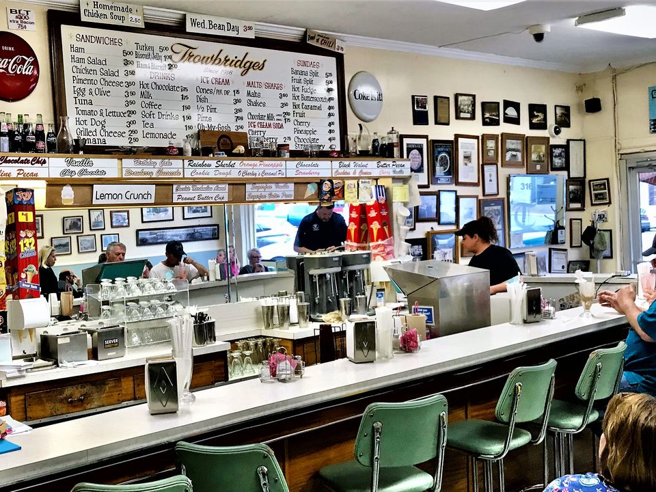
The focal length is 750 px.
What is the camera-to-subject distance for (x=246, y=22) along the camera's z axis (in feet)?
20.8

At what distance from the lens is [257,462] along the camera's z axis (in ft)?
8.35

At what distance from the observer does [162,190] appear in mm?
5801

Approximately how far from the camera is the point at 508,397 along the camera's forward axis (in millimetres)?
3417

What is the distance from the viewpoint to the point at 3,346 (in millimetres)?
4283

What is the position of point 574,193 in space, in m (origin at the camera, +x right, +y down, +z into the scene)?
(3.04, -0.65, 9.45)

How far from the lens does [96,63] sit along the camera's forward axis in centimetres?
551

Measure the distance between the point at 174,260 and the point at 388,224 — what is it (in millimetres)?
2385

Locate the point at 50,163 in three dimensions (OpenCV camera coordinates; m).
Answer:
(-1.89, -0.56, 5.05)

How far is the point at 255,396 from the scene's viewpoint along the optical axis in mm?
3064

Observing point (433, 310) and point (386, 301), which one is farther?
point (386, 301)

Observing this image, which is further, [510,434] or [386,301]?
[386,301]

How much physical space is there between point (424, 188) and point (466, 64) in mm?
1513

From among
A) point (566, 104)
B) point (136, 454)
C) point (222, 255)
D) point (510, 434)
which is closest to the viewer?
point (136, 454)

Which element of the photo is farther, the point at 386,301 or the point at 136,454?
the point at 386,301

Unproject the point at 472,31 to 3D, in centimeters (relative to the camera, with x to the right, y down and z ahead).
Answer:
(135, -201, 713)

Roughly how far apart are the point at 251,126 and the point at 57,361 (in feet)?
9.21

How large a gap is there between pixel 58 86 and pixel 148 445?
140 inches

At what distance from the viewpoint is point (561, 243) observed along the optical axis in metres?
9.34

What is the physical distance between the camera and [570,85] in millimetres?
9458

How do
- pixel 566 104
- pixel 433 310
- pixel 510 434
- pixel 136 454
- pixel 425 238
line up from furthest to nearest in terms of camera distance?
1. pixel 566 104
2. pixel 425 238
3. pixel 433 310
4. pixel 510 434
5. pixel 136 454

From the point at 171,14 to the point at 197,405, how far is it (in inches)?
154

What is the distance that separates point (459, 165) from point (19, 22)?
470 centimetres
